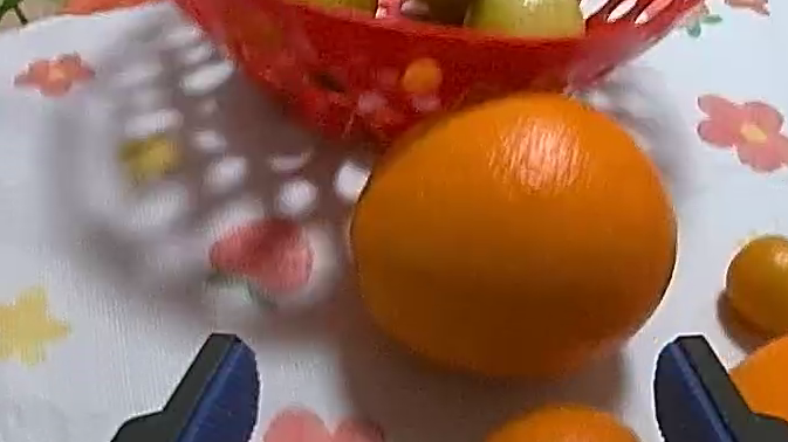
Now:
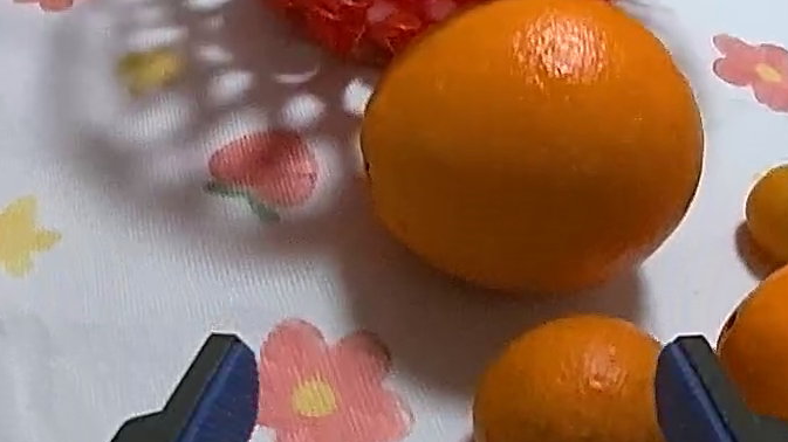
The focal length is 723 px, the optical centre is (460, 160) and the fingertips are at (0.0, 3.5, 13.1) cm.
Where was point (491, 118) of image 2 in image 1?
[468, 228]
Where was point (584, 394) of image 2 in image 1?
out of view
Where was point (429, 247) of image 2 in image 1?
[417, 340]
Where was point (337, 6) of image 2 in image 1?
[326, 101]
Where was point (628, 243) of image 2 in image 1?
[605, 333]
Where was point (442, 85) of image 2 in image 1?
[422, 196]
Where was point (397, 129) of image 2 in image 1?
[381, 237]
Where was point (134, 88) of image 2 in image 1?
[134, 175]
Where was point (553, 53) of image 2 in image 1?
[527, 164]
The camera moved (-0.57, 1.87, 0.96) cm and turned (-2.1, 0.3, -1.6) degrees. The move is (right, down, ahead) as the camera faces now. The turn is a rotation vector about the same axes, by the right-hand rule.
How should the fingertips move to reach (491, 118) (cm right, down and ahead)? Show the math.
In image 1: (468, 228)
Lens distortion: small
Corrected for the turn = (468, 228) rotated by (2.1, -0.3, 1.6) degrees = (463, 201)
Shift in y = 201 - 118 = 83 px
Pixels from centre = 201 - 160 = 41 px
Depth = (focal length * move down - pixels from centre * move ahead) / shift = (723 * 1.87 - 41 * 0.96) / 83 = (1352.01 - 39.36) / 83 = 1312.65 / 83 = 15.8 cm
Right of the camera = (x - centre x) * depth / focal length = (491 - 460) * 15.8 / 723 = 0.7 cm
Down from the camera = (y - centre y) * depth / focal length = (118 - 160) * 15.8 / 723 = -0.9 cm
Offset = (right, down, depth) - fingertips = (0.7, -0.9, 15.8) - (0.0, 3.5, 13.1) = (0.7, -4.4, 2.7) cm
Would closing now pinch that exact spot? no
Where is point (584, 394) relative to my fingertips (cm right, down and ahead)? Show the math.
In image 1: out of view, so can't triangulate
Depth by eye: about 13.4 cm
Right of the camera: about 2.4 cm
Down from the camera: about 4.6 cm
Offset = (right, down, depth) - fingertips = (2.4, 4.6, 13.4) - (0.0, 3.5, 13.1) = (2.4, 1.1, 0.3) cm
Would closing now pinch that exact spot? maybe
